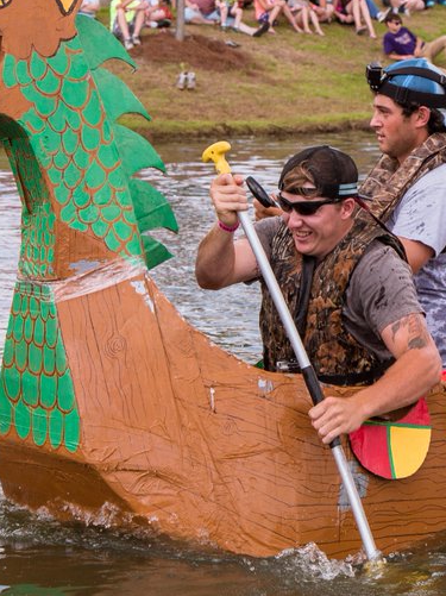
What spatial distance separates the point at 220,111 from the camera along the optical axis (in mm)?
24340

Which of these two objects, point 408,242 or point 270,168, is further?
point 270,168

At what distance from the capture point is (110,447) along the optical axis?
19.0 ft

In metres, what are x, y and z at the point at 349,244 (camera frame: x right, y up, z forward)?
(0.45, 0.19, 5.97)

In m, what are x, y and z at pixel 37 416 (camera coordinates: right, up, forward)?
(-0.65, -0.41, 5.91)

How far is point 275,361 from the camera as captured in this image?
21.0 feet

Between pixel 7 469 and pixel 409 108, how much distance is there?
2.08 metres

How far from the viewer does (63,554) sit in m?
6.34

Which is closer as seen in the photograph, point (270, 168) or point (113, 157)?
point (113, 157)

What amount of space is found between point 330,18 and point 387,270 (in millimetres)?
24755

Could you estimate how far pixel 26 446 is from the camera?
236 inches

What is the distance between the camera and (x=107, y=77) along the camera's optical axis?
237 inches

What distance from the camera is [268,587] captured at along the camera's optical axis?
5914mm

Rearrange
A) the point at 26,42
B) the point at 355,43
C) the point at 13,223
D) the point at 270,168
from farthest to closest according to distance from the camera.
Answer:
the point at 355,43 > the point at 270,168 > the point at 13,223 > the point at 26,42

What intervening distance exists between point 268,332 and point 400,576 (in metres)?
1.03

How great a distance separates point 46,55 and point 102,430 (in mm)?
1307

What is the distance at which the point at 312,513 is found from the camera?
6.00 metres

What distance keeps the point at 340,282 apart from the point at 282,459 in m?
0.66

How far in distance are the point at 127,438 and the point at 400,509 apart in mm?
1108

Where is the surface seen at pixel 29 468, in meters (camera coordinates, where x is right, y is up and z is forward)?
(-0.69, -0.60, 6.08)

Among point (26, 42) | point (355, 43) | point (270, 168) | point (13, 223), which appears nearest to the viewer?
point (26, 42)

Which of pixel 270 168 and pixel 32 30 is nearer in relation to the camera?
pixel 32 30

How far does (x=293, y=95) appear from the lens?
2563cm
